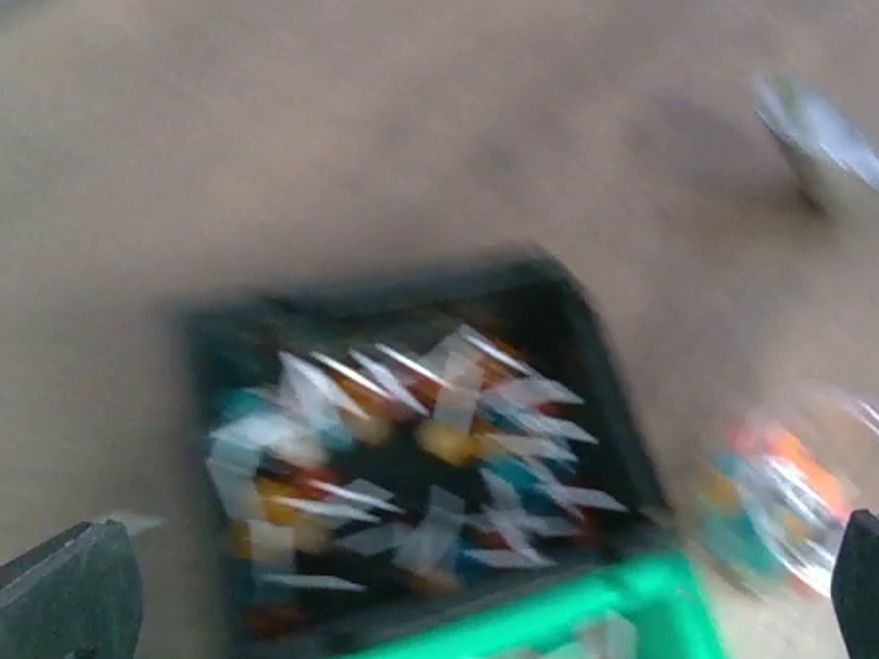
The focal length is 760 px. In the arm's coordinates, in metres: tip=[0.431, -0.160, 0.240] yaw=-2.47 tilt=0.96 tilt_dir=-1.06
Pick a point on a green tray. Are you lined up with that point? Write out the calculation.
Green tray: pixel (653, 590)
Where the gripper would land if lowered vertically: (375, 645)
Gap right in the image ≈ 0.091 m
Gap up in the image ≈ 0.017 m
Image right, in the arm's axes = (cos(yaw), sin(yaw)) = (cos(-2.47), sin(-2.47)) = (-0.783, -0.622)
Image up, in the arm's axes = (-sin(yaw), cos(yaw)) = (0.622, -0.783)
Move = gap right · image right + gap up · image up = 0.091 · (-0.783, -0.622) + 0.017 · (0.622, -0.783) = (-0.061, -0.070) m
Goal = tip + move = (0.431, -0.160) + (-0.061, -0.070) = (0.370, -0.230) m
Distance to move = √((-0.061)² + (-0.070)²) = 0.093 m
Lined up (within 0.02 m)? 0.093 ≥ 0.02, so no
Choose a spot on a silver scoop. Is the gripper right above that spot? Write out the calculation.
Silver scoop: pixel (843, 174)
Where the gripper would land if lowered vertically: (375, 645)
Gap right in the image ≈ 0.258 m
Gap up in the image ≈ 0.252 m
Image right, in the arm's axes = (cos(yaw), sin(yaw)) = (cos(-2.47), sin(-2.47)) = (-0.783, -0.622)
Image up, in the arm's axes = (-sin(yaw), cos(yaw)) = (0.622, -0.783)
Move = gap right · image right + gap up · image up = 0.258 · (-0.783, -0.622) + 0.252 · (0.622, -0.783) = (-0.045, -0.358) m
Goal = tip + move = (0.431, -0.160) + (-0.045, -0.358) = (0.386, -0.518) m
Distance to move = √((-0.045)² + (-0.358)²) = 0.361 m
Lined up (within 0.02 m)? 0.361 ≥ 0.02, so no
